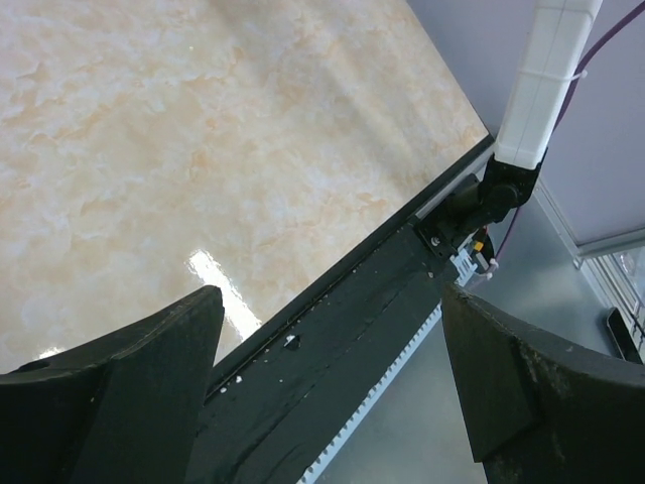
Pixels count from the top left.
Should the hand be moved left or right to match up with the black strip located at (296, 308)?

left

